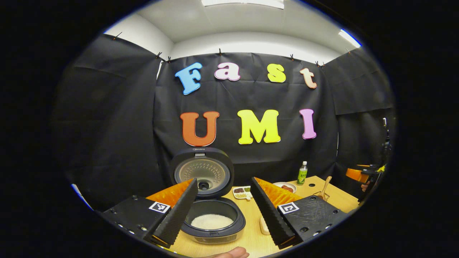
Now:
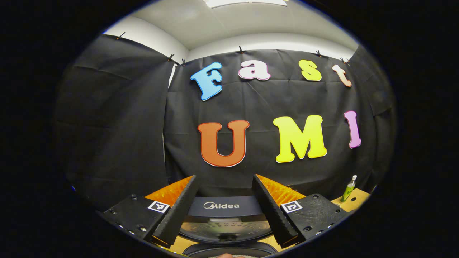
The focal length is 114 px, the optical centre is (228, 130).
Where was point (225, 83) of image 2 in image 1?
[203, 81]
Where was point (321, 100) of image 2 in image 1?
[280, 99]
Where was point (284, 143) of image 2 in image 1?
[244, 130]
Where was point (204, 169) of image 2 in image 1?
[185, 148]
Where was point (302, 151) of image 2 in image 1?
[259, 136]
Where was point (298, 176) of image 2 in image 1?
[257, 155]
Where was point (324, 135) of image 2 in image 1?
[278, 126]
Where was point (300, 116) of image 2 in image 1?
[259, 110]
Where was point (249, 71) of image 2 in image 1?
[223, 72]
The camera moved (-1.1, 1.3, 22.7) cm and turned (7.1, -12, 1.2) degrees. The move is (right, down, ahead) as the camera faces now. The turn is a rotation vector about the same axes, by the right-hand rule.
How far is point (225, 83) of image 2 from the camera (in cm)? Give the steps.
Match in image 1: (203, 81)
Lens distortion: too large to triangulate
Depth ≈ 71.2 cm
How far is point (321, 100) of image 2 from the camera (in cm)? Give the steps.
Match in image 1: (280, 99)
Lens distortion: too large to triangulate
Depth ≈ 55.1 cm
